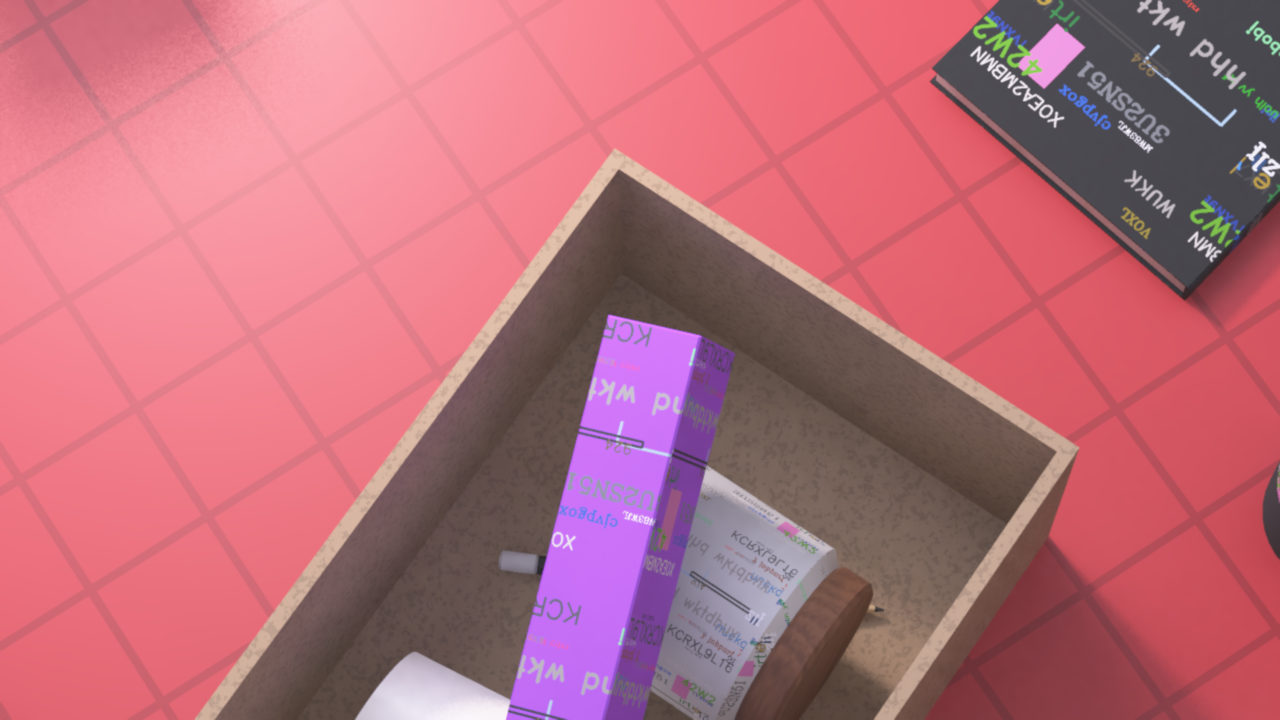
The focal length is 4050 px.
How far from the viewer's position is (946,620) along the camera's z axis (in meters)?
1.415

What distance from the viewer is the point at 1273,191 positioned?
157.5 cm

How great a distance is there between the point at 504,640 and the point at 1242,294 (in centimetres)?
31.8

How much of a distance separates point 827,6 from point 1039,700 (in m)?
0.293

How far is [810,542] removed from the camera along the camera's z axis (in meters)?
1.472

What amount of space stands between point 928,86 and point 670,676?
0.931 feet

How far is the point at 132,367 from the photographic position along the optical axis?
157.1 cm

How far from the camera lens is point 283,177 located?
5.231 ft

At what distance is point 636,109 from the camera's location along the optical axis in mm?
1602

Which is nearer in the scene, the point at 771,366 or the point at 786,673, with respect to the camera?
the point at 786,673

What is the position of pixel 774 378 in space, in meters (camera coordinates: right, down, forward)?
(0.052, 0.007, 1.565)

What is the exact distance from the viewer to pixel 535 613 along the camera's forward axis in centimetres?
140.3

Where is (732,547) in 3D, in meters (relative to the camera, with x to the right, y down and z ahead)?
(0.033, 0.067, 1.456)

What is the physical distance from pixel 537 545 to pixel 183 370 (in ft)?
0.509

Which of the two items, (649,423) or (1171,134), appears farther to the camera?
(1171,134)

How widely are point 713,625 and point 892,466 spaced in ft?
0.453

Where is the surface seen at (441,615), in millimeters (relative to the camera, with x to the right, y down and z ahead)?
(-75, 97, 1537)

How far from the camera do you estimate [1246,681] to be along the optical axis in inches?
60.27

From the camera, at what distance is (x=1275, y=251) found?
5.194ft

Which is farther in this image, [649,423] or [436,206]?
[436,206]

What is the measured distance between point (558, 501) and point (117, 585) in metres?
0.171
